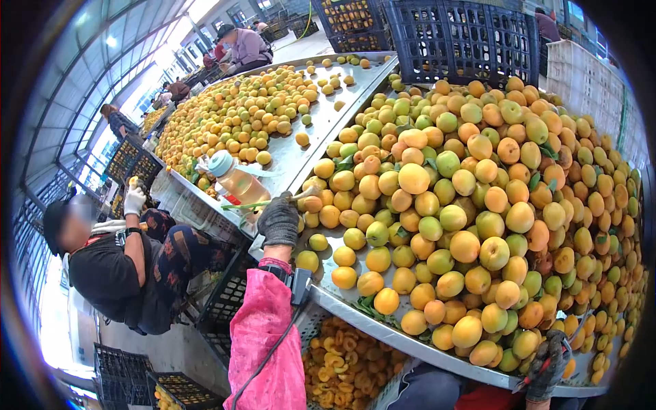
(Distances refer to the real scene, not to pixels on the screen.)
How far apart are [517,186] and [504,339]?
29.2cm

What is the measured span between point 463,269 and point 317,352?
57.2 centimetres

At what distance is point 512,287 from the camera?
0.212 m

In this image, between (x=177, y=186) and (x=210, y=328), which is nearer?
(x=210, y=328)

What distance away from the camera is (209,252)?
0.689 m

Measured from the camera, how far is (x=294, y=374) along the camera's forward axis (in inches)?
8.74

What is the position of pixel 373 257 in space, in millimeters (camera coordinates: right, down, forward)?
(70, 73, 387)

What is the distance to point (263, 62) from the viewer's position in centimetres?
163.4

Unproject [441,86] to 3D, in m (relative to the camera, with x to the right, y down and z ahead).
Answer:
(0.297, -0.372, 0.454)

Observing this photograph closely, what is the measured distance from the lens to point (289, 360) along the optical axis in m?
0.243

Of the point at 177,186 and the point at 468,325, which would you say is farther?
the point at 177,186

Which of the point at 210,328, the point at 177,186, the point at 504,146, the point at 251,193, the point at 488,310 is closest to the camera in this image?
the point at 488,310

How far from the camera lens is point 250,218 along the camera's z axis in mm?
569

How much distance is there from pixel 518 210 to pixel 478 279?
0.128 metres

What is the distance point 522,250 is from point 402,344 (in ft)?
0.845

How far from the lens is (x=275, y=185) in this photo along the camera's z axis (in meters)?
0.607

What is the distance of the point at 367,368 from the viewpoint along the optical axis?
541 millimetres

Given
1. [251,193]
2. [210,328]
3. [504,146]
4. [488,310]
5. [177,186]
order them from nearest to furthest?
1. [488,310]
2. [504,146]
3. [251,193]
4. [210,328]
5. [177,186]

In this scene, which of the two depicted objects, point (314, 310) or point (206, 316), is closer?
point (314, 310)

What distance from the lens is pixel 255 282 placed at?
30.0 centimetres

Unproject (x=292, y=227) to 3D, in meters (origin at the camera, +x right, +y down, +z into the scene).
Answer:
(-0.084, 0.018, 0.405)

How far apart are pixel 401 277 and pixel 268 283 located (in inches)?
9.04

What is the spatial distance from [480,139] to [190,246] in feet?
2.925
